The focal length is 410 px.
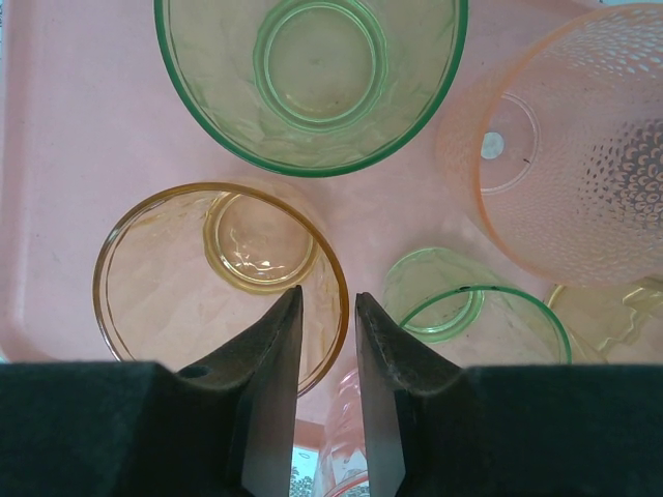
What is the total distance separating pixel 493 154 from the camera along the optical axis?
0.667 feet

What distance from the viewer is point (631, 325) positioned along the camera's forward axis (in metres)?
0.233

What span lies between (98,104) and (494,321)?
23.9 cm

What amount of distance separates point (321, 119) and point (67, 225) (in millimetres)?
148

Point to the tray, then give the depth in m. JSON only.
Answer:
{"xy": [62, 155], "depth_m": 0.207}

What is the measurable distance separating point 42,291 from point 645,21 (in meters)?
0.291

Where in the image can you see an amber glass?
(221, 285)

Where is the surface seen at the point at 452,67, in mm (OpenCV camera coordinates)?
(33, -50, 113)

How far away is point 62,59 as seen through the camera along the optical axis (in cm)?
19.3

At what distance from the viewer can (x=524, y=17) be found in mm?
187

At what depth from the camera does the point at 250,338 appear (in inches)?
3.85

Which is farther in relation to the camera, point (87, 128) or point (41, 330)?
point (41, 330)

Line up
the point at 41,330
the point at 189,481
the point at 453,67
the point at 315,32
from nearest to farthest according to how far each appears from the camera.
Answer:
1. the point at 189,481
2. the point at 453,67
3. the point at 315,32
4. the point at 41,330

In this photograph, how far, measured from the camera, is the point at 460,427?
4.0 cm

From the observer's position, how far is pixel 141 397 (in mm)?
34

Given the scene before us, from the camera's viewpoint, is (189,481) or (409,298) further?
(409,298)

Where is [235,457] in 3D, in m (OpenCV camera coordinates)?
(-0.015, 0.031, 0.060)

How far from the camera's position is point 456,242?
22.0 centimetres

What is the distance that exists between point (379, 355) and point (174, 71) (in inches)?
3.64
